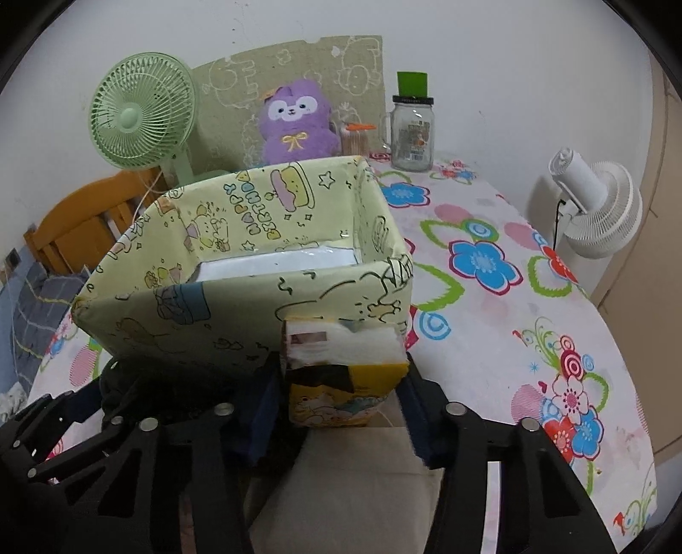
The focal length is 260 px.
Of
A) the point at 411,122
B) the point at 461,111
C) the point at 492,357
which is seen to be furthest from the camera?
the point at 461,111

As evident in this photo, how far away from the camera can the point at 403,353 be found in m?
0.097

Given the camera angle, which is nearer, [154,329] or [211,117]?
[154,329]

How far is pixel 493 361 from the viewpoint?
0.528ft

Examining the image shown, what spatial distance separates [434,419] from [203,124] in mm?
657

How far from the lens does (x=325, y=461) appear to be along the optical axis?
12.7 cm

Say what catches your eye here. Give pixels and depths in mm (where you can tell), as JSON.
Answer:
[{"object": "yellow tissue pack", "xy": [341, 375], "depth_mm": 94}, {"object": "flowered tablecloth", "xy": [489, 341], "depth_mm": 173}, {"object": "green lid", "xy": [413, 85], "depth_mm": 316}, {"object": "white fan", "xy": [597, 209]}]

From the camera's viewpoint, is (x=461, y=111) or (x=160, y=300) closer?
(x=160, y=300)

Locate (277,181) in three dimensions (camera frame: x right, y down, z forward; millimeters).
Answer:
(-52, -94, 205)

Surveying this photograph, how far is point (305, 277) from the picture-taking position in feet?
0.305

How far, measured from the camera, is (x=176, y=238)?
214 mm

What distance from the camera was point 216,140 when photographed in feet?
1.577

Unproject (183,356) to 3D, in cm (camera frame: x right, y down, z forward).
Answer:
(-8.4, 3.5, 12.1)

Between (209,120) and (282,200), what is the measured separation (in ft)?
1.480

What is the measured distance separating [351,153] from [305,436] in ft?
1.557

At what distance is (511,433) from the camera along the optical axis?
0.063 m

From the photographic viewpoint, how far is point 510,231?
27.4 centimetres

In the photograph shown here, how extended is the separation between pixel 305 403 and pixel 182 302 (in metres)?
0.068
